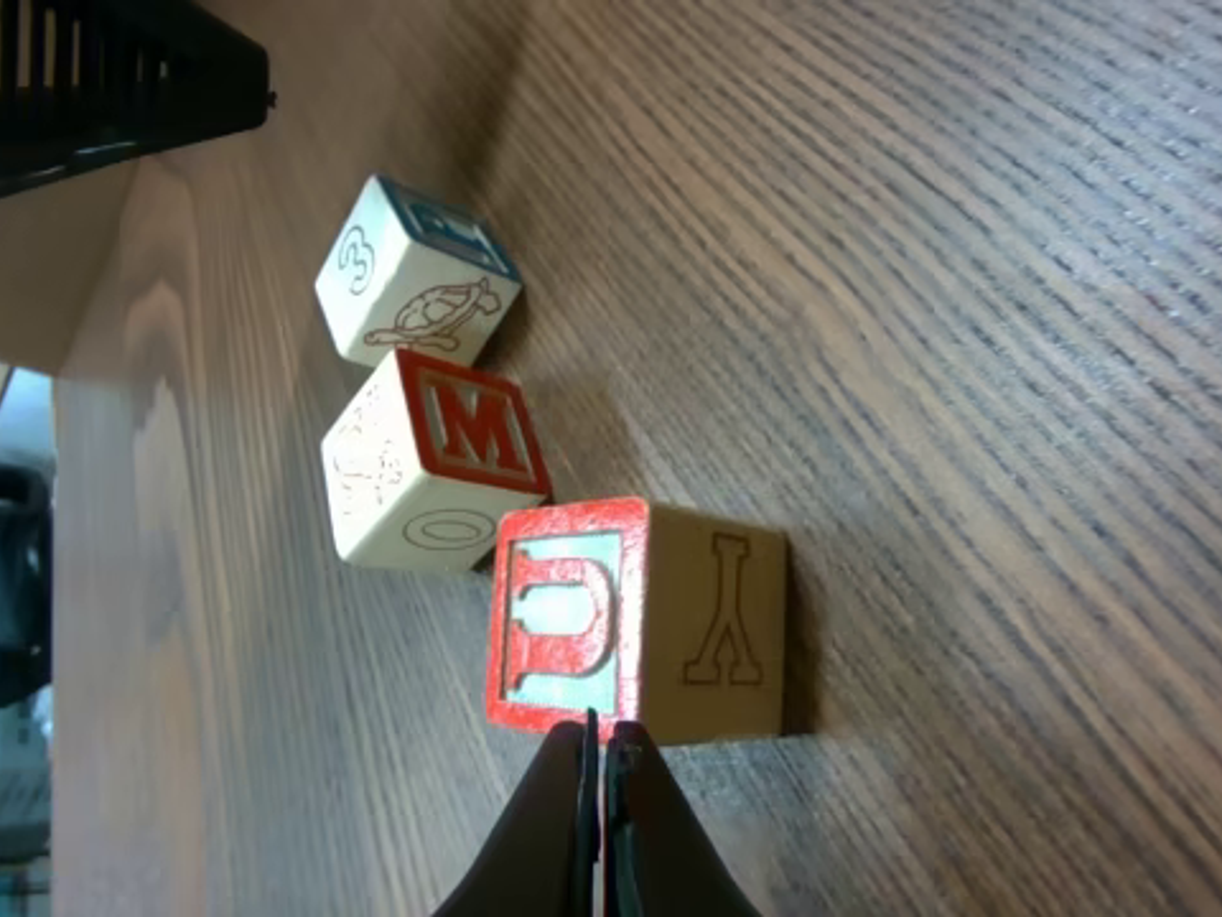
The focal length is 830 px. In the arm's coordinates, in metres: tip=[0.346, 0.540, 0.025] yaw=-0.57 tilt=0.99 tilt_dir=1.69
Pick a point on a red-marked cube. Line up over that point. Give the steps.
Red-marked cube: at (640, 584)
Going straight down, the gripper lands at: (758, 748)
Error right in the image ≈ 0.004 m
Error up in the image ≈ 0.019 m
Image right, in the arm's axes = (cos(yaw), sin(yaw)) = (cos(-0.57), sin(-0.57)) = (0.842, -0.540)
Image up, in the arm's axes = (-sin(yaw), cos(yaw)) = (0.540, 0.842)
Move = error right * image right + error up * image up = 0.004 * (0.842, -0.540) + 0.019 * (0.540, 0.842) = (0.014, 0.014) m
Goal = tip + move = (0.346, 0.540) + (0.014, 0.014) = (0.360, 0.554) m
Length of the move = sqrt(0.014^2 + 0.014^2) = 0.01980 m
Already lined up (within 0.02 m)? 0.01980 < 0.02, so yes
